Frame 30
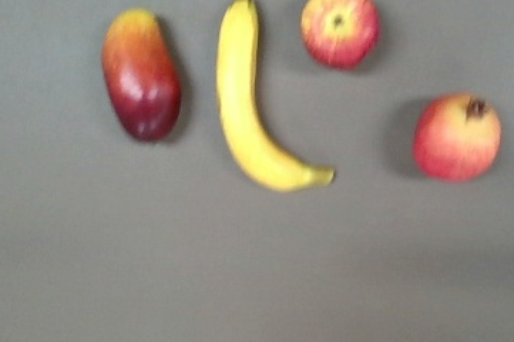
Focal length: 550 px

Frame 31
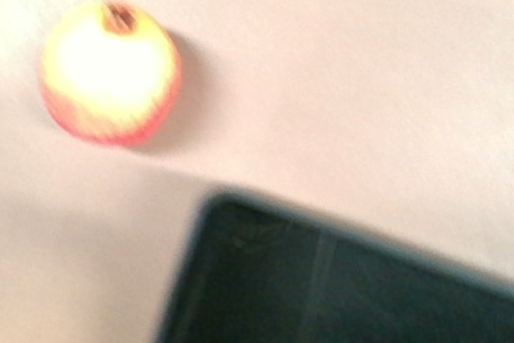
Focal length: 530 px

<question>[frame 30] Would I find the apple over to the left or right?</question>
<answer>right</answer>
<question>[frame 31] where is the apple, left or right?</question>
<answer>left</answer>
